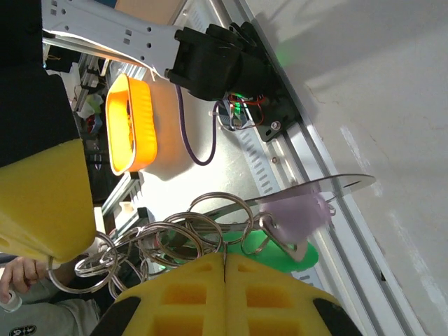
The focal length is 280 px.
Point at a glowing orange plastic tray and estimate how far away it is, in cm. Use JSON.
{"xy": [136, 159], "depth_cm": 63.9}
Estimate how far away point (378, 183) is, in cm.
30.1
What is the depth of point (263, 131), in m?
0.411
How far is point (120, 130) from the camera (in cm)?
76.5
